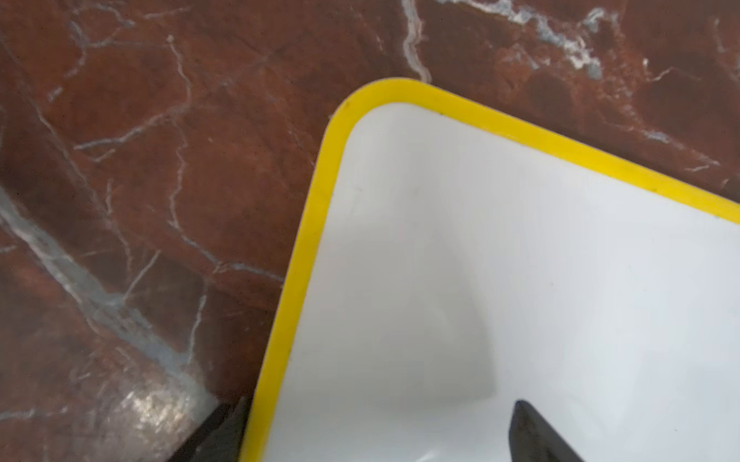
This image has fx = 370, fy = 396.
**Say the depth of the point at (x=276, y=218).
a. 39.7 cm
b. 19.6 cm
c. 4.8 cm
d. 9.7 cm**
d

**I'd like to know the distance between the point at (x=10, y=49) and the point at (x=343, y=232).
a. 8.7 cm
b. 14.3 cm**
a

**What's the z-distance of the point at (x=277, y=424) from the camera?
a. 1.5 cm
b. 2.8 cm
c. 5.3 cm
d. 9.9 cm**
d

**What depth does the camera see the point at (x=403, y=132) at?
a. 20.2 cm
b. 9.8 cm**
b

